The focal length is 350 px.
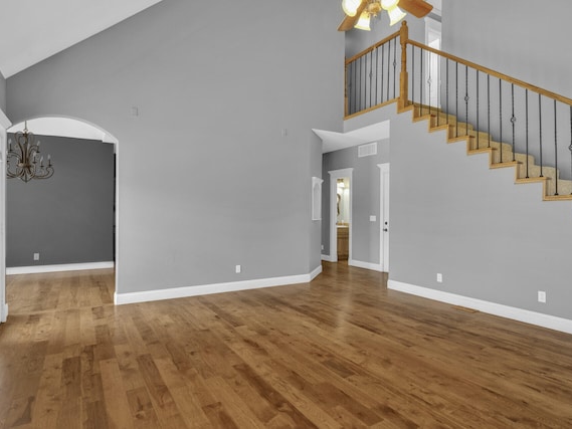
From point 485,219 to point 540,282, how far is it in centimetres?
95

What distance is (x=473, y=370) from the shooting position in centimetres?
283

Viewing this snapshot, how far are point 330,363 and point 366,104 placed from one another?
6235mm

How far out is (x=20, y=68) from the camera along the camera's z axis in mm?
4103

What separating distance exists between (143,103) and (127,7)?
119cm

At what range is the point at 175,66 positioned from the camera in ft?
16.7

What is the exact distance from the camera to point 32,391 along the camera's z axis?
2.51 metres

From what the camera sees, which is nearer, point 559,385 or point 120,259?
point 559,385

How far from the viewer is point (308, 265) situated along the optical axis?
6.28 metres

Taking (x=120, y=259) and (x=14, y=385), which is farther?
(x=120, y=259)

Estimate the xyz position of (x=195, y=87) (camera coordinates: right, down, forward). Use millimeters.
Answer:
(-1350, -1891, 5248)

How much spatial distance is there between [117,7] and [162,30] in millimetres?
1134

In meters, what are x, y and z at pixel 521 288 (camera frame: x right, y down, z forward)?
(2.78, 0.88, 4.14)

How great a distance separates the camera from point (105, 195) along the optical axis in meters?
7.97

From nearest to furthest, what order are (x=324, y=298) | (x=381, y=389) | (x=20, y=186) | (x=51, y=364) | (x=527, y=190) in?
(x=381, y=389) → (x=51, y=364) → (x=527, y=190) → (x=324, y=298) → (x=20, y=186)

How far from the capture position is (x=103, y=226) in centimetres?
796

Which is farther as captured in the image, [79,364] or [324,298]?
[324,298]

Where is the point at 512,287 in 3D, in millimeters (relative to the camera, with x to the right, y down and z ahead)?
(2725, 884, 4219)

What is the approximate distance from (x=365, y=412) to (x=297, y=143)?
472cm

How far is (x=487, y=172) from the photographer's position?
14.7 ft

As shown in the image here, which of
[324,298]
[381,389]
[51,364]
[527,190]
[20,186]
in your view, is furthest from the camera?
[20,186]

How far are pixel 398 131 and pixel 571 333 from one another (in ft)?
11.3

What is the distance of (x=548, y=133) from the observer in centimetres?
478
